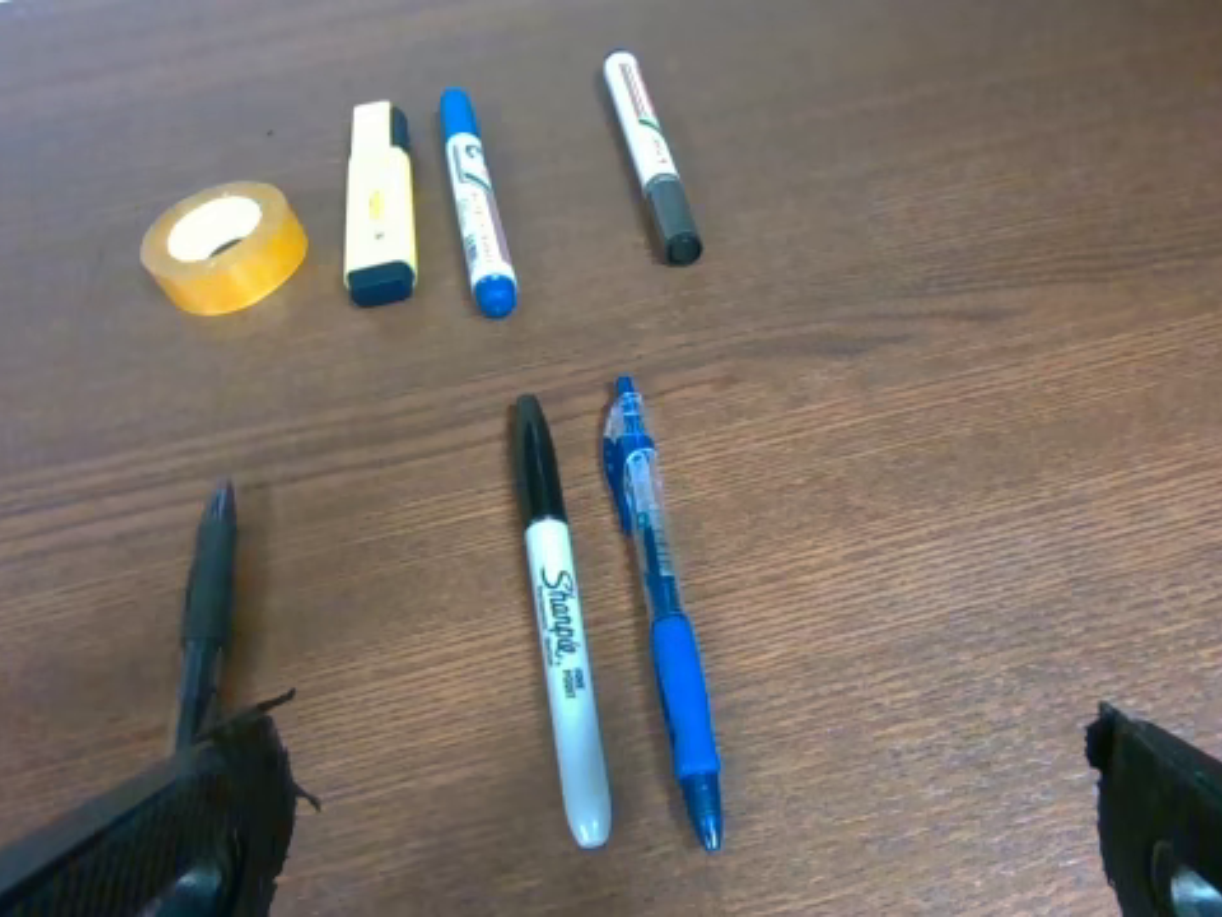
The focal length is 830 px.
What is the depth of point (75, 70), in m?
0.430
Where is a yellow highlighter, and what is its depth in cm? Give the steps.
Pixel: (380, 217)
Edges: (347, 202), (411, 202)
Size in pixels = 411 - 347 = 64 px
Physical size ≈ 2.5 cm
Depth = focal length · physical size / size in pixels = 830 · 2.5 / 64 = 32.4 cm
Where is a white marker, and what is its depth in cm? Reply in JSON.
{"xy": [556, 587], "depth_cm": 22.1}
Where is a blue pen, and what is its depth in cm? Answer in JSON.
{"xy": [630, 447], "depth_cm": 25.1}
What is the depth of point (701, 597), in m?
0.230
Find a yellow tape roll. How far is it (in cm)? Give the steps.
Pixel: (227, 243)
Edges: (162, 287), (288, 206)
Size in pixels = √((288 - 162)² + (287 - 206)²) = 150 px
Physical size ≈ 5.4 cm
Depth = focal length · physical size / size in pixels = 830 · 5.4 / 150 = 29.9 cm
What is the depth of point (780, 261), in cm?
30.8
